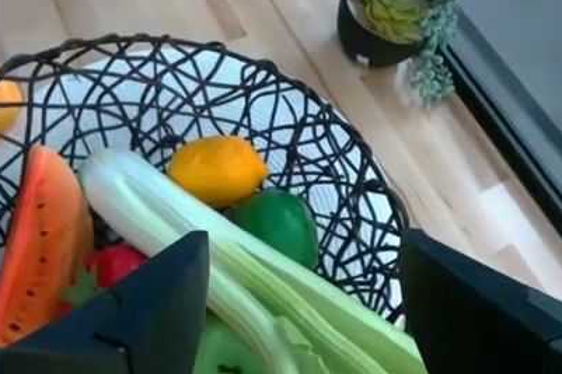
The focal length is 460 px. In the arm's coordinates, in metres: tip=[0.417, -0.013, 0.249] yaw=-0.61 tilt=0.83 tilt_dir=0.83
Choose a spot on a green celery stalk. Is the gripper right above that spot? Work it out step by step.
Green celery stalk: pixel (288, 300)
Spot straight below the gripper: (253, 341)
Error right in the picture ~ 0.017 m
Error up in the picture ~ 0.021 m
Picture right, in the arm's axes = (cos(yaw), sin(yaw)) = (cos(-0.61), sin(-0.61)) = (0.820, -0.573)
Picture up, in the arm's axes = (-sin(yaw), cos(yaw)) = (0.573, 0.820)
Move = error right * picture right + error up * picture up = 0.017 * (0.820, -0.573) + 0.021 * (0.573, 0.820) = (0.026, 0.007) m
Target = tip + move = (0.417, -0.013) + (0.026, 0.007) = (0.443, -0.006) m
Length of the move = sqrt(0.026**2 + 0.007**2) = 0.027 m
Lined up (within 0.02 m)? 0.027 >= 0.02, so no
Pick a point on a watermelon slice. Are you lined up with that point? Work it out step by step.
Watermelon slice: pixel (35, 258)
Spot straight below the gripper: (253, 341)
Error right in the picture ~ -0.129 m
Error up in the picture ~ 0.049 m
Picture right, in the arm's axes = (cos(yaw), sin(yaw)) = (cos(-0.61), sin(-0.61)) = (0.820, -0.573)
Picture up, in the arm's axes = (-sin(yaw), cos(yaw)) = (0.573, 0.820)
Move = error right * picture right + error up * picture up = -0.129 * (0.820, -0.573) + 0.049 * (0.573, 0.820) = (-0.078, 0.114) m
Target = tip + move = (0.417, -0.013) + (-0.078, 0.114) = (0.339, 0.101) m
Length of the move = sqrt((-0.078)**2 + 0.114**2) = 0.138 m
Lined up (within 0.02 m)? 0.138 >= 0.02, so no
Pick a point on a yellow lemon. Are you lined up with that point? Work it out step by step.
Yellow lemon: pixel (217, 168)
Spot straight below the gripper: (253, 341)
Error right in the picture ~ -0.024 m
Error up in the picture ~ 0.126 m
Picture right, in the arm's axes = (cos(yaw), sin(yaw)) = (cos(-0.61), sin(-0.61)) = (0.820, -0.573)
Picture up, in the arm's axes = (-sin(yaw), cos(yaw)) = (0.573, 0.820)
Move = error right * picture right + error up * picture up = -0.024 * (0.820, -0.573) + 0.126 * (0.573, 0.820) = (0.053, 0.117) m
Target = tip + move = (0.417, -0.013) + (0.053, 0.117) = (0.470, 0.104) m
Length of the move = sqrt(0.053**2 + 0.117**2) = 0.128 m
Lined up (within 0.02 m)? 0.128 >= 0.02, so no
